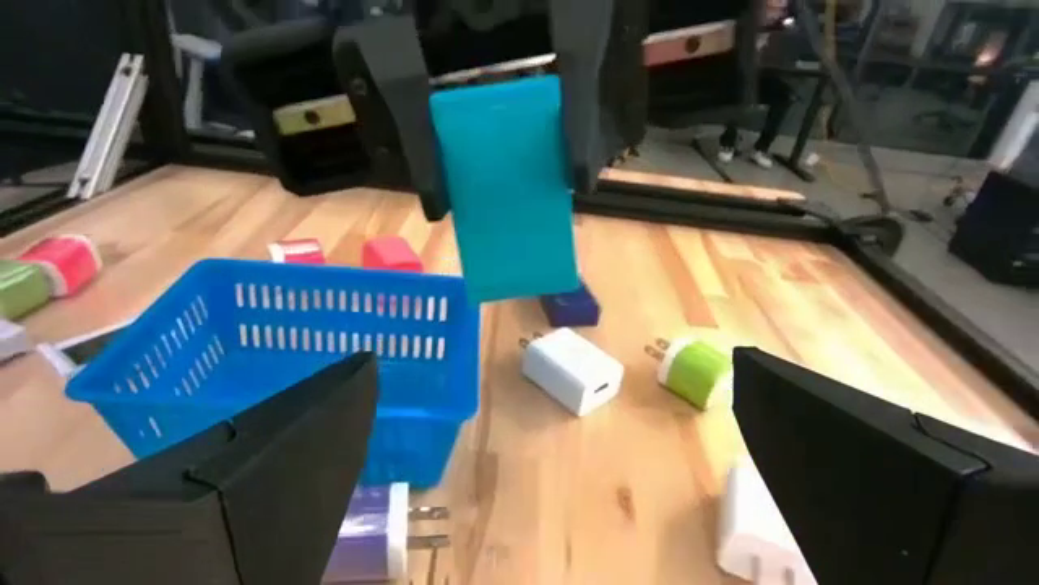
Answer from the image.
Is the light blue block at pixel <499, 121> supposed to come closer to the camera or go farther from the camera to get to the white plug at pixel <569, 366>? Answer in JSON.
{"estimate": "farther"}
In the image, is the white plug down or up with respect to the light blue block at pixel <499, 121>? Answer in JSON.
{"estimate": "down"}
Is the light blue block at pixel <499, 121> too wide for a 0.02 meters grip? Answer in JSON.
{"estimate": true}
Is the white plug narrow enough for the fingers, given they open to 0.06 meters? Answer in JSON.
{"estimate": true}
